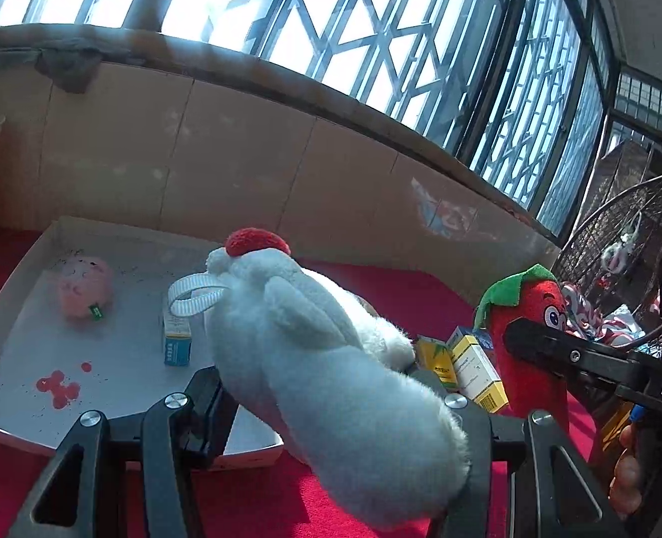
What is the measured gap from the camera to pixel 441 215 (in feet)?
2.400

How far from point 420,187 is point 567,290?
112.3 centimetres

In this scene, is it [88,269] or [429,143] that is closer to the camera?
[88,269]

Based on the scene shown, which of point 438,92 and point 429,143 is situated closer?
point 429,143

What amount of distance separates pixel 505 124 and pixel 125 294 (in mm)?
1413

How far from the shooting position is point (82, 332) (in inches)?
8.69

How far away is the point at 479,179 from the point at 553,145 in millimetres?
909

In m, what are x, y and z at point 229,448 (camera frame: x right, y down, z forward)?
(-0.078, 0.142, 0.205)

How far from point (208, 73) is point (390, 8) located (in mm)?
573

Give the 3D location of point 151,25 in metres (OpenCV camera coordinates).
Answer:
(-0.279, -0.384, 0.311)

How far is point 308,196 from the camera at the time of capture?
51.0cm

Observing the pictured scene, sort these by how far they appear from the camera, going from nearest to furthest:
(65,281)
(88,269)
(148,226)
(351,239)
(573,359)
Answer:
(573,359), (65,281), (88,269), (148,226), (351,239)

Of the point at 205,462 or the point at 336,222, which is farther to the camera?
the point at 336,222

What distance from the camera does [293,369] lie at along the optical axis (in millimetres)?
62

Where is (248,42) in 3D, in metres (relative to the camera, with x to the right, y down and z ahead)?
(-0.143, -0.407, 0.432)

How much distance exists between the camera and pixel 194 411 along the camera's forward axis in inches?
2.95

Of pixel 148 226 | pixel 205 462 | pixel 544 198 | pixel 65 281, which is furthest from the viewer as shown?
pixel 544 198

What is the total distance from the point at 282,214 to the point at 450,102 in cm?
61.9

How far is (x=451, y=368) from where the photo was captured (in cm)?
36.9

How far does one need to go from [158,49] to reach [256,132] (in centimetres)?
19.5

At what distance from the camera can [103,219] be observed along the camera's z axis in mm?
344

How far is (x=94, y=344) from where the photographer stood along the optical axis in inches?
8.59

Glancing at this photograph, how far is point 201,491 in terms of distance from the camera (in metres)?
0.163
